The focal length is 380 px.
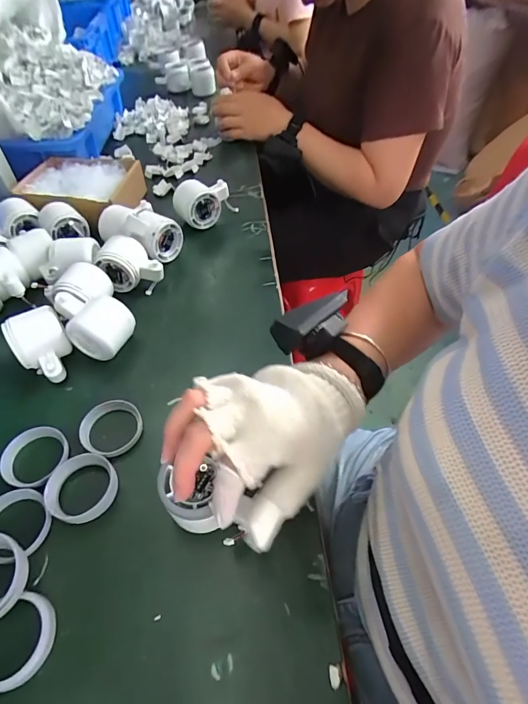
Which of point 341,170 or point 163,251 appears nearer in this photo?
point 163,251

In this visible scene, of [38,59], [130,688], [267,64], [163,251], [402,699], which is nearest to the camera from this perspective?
[130,688]

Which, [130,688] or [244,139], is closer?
[130,688]

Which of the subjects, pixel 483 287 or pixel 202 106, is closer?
pixel 483 287

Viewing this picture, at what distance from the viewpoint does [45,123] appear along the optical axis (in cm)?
63.4

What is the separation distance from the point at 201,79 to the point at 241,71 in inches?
12.52

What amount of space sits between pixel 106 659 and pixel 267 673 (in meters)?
0.113

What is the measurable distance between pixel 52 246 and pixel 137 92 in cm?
77.0

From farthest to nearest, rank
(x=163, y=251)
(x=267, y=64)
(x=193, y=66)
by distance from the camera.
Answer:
(x=193, y=66)
(x=267, y=64)
(x=163, y=251)

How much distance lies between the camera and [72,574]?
0.289m

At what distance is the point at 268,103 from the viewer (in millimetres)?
812

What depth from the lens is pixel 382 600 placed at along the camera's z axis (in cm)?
31.5

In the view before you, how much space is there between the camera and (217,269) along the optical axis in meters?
0.535

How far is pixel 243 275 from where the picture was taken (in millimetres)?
527

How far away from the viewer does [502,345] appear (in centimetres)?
22.3

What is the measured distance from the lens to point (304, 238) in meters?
0.934

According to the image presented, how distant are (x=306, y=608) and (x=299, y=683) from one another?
44 millimetres

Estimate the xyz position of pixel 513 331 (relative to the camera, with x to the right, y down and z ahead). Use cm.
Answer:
(13.9, -1.1, 22.1)

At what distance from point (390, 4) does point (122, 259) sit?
2.194ft

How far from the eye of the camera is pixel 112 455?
350 millimetres

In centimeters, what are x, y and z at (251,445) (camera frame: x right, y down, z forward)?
(-0.9, 6.0, 24.0)

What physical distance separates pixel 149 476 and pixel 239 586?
0.129 metres

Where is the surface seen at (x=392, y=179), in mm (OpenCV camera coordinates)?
(252, -337, 778)
